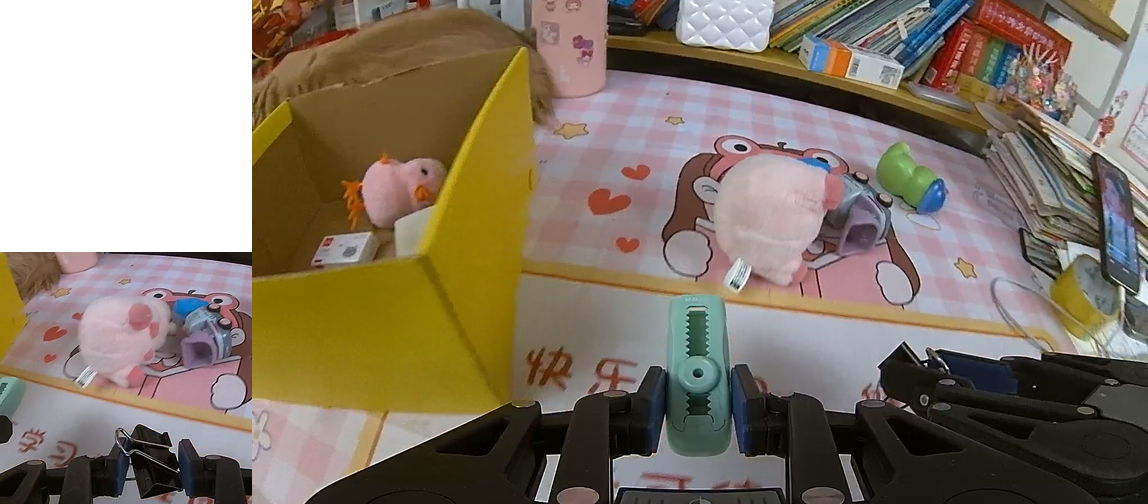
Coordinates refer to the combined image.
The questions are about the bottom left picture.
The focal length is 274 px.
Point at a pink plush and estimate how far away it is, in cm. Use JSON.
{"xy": [118, 338], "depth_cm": 23.0}
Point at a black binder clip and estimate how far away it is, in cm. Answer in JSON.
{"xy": [154, 462], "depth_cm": 12.7}
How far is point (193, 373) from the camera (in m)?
0.272
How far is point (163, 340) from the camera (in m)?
0.263
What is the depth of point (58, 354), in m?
0.313
